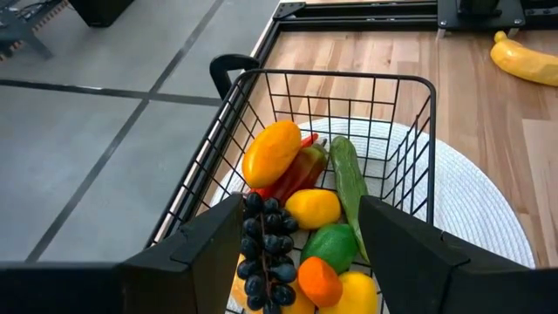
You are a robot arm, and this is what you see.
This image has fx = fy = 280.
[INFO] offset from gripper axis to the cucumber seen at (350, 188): 7.0cm right, 9.0cm down
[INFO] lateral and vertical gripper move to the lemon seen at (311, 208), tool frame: 2.3cm right, 10.2cm down
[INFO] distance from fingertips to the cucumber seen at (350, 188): 23.2cm
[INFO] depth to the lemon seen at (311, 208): 31.3cm
